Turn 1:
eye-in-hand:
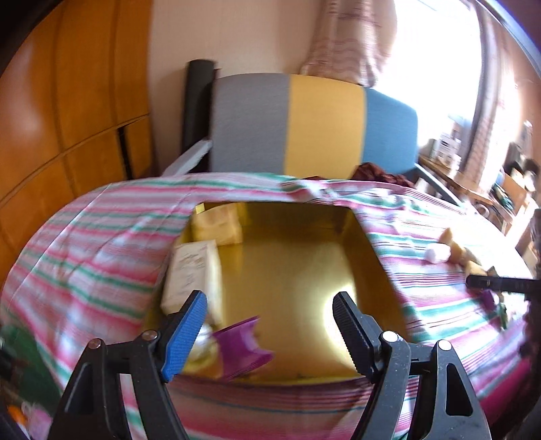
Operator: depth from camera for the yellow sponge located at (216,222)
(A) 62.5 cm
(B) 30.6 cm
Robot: (B)
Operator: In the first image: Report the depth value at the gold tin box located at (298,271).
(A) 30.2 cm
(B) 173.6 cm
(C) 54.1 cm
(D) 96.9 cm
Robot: (A)
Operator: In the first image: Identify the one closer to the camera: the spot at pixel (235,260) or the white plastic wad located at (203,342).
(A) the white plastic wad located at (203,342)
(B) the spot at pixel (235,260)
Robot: (A)
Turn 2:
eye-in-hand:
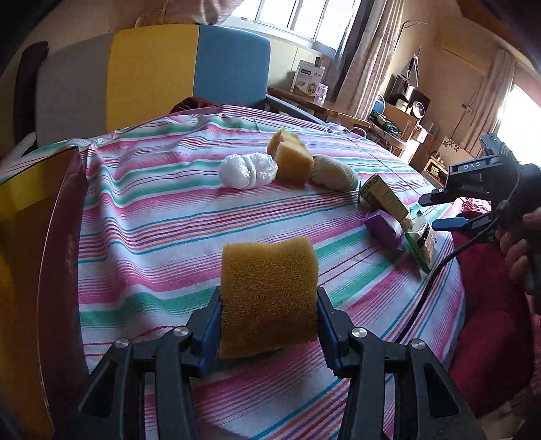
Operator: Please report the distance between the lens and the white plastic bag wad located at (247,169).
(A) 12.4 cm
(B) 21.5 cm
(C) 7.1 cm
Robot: (B)
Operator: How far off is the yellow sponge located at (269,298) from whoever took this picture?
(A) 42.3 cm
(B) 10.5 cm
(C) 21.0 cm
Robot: (B)
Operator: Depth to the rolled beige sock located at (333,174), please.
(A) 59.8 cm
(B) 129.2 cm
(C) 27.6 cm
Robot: (C)
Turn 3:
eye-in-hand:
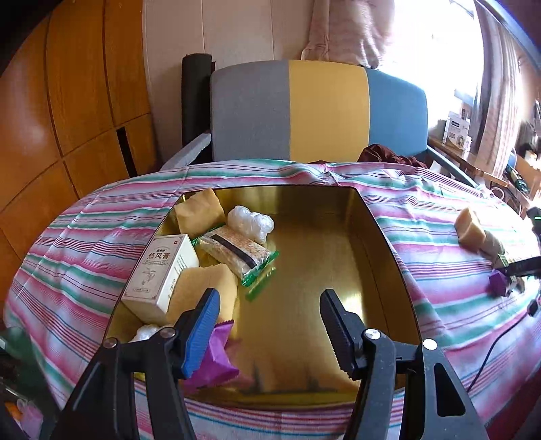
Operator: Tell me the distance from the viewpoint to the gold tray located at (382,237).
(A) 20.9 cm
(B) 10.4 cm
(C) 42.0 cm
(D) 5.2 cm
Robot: (A)
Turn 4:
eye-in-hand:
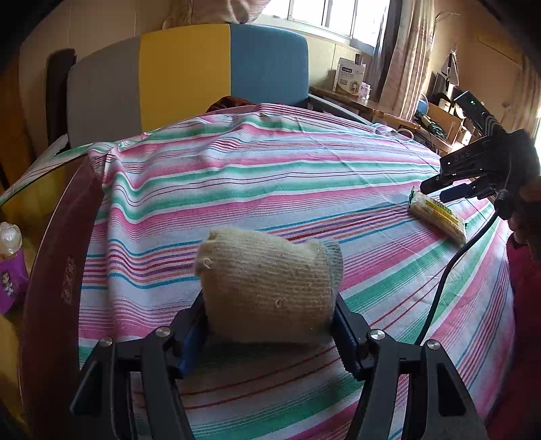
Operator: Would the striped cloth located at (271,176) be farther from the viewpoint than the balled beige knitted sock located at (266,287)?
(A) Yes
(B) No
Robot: (A)
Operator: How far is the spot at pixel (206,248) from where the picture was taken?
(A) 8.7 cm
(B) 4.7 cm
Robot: (A)
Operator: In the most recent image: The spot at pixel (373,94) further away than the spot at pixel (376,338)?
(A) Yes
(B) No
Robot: (A)
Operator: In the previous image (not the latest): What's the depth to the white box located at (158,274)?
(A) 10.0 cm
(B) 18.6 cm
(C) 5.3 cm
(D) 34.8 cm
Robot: (B)
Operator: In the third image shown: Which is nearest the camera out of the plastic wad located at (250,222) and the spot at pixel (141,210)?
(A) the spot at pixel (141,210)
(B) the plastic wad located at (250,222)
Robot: (B)
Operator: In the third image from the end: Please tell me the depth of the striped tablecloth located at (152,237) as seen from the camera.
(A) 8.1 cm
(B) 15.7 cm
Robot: (B)
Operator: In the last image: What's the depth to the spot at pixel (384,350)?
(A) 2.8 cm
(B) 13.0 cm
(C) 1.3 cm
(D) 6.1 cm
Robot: (D)
